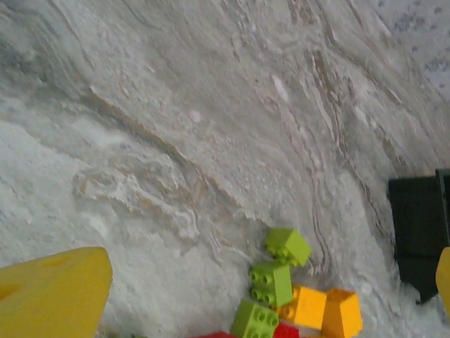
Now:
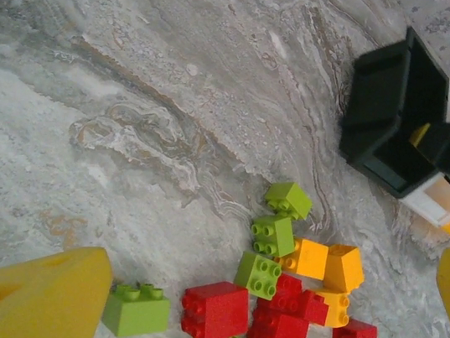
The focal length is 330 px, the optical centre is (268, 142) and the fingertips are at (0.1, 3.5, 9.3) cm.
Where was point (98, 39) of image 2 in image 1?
[105, 90]
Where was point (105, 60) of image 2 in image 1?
[111, 110]
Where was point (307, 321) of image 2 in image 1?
out of view
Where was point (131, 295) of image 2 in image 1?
out of view
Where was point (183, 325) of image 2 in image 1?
out of view
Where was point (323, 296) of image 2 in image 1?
out of view
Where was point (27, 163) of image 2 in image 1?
[29, 215]
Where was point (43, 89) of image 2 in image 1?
[49, 141]
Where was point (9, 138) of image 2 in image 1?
[13, 191]
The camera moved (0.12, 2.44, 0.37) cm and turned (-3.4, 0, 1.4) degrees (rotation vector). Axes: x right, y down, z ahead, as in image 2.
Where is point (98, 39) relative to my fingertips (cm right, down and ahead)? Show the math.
In image 1: (105, 90)
Lens distortion: small
Corrected for the turn = (105, 90) rotated by (3.4, 0, -1.4) degrees = (102, 74)
Parallax in y = 74 - 39 = 35 px
Pixels from centre = 74 - 142 = -68 px
Depth = (focal length * move down - pixels from centre * move ahead) / parallax = (330 * 2.44 - (-68) * 0.37) / 35 = (805.2 - (-25.16)) / 35 = 830.36 / 35 = 23.7 cm
Right of the camera ~ -12.4 cm
Down from the camera ~ -7.4 cm
From the fingertips = (right, down, depth) - fingertips = (-12.4, -7.4, 23.7) - (0.1, 3.5, 9.3) = (-12.5, -10.9, 14.4) cm
Between the fingers? no
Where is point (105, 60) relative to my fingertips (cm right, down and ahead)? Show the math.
In image 1: (111, 110)
Lens distortion: small
Corrected for the turn = (111, 110) rotated by (3.4, 0, -1.4) degrees = (109, 94)
Parallax in y = 94 - 60 = 34 px
Pixels from centre = 94 - 142 = -48 px
Depth = (focal length * move down - pixels from centre * move ahead) / parallax = (330 * 2.44 - (-48) * 0.37) / 34 = (805.2 - (-17.76)) / 34 = 822.96 / 34 = 24.2 cm
Right of the camera = (x - centre x) * depth / focal length = (105 - 268) * 24.2 / 330 = -12.0 cm
Down from the camera = (y - centre y) * depth / focal length = (60 - 142) * 24.2 / 330 = -6.0 cm
From the fingertips = (right, down, depth) - fingertips = (-12.0, -6.0, 24.2) - (0.1, 3.5, 9.3) = (-12.1, -9.5, 14.9) cm
Between the fingers? no
